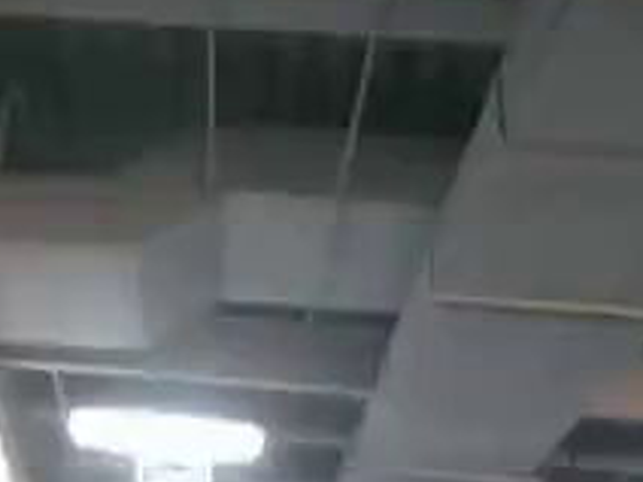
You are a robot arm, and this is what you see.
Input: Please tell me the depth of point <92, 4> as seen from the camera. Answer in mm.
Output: Approximately 3792 mm
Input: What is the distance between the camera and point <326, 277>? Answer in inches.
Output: Approximately 206.8 in
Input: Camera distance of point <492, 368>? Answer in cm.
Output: Approximately 514.2 cm
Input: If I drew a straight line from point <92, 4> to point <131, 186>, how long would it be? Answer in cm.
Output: Approximately 126.6 cm
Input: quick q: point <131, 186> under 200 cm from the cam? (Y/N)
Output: N
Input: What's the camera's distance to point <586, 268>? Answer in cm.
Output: Approximately 428.0 cm
